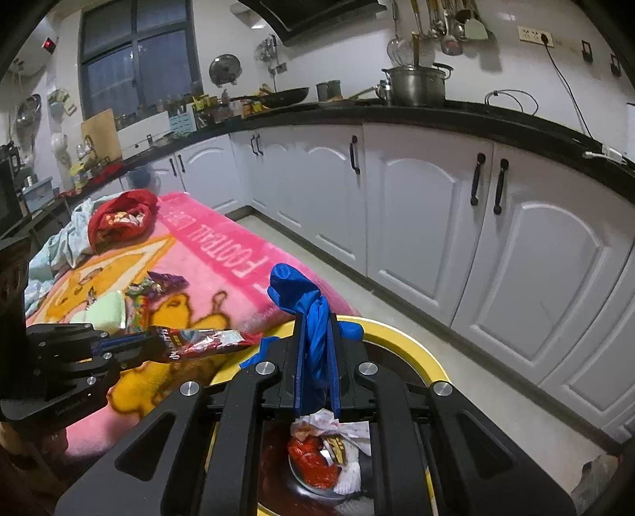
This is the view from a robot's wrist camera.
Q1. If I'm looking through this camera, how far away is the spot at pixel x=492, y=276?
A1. 49.9 centimeters

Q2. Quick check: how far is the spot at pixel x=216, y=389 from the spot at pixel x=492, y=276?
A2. 64.6 centimeters

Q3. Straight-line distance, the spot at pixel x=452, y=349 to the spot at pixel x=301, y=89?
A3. 148.7 centimeters

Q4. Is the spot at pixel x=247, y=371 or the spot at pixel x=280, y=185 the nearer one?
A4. the spot at pixel x=247, y=371

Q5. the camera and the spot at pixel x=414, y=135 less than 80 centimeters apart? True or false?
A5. true

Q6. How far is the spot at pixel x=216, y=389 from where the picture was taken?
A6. 7.1 centimeters

